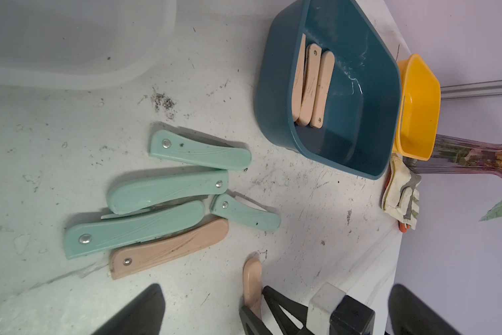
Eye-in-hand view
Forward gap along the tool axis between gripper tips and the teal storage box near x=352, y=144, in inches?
12 inches

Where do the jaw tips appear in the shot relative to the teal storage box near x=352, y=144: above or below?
Below

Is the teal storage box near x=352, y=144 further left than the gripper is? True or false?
False

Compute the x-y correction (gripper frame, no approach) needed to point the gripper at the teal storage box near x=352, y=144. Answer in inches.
5 inches right / 2 inches down

